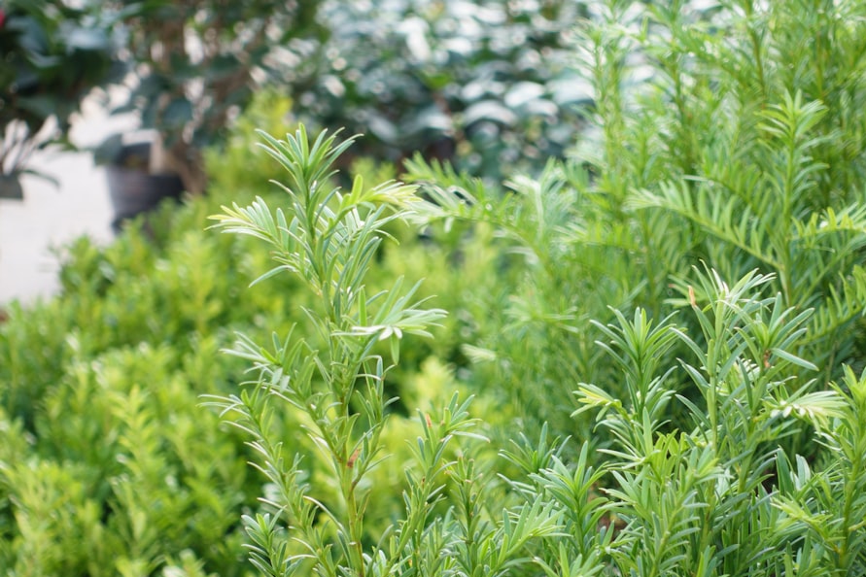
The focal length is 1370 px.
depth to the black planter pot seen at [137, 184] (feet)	13.3
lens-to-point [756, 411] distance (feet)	6.3
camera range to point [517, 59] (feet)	13.8
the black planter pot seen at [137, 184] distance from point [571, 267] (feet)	7.1
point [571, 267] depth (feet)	7.5
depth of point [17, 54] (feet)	10.8
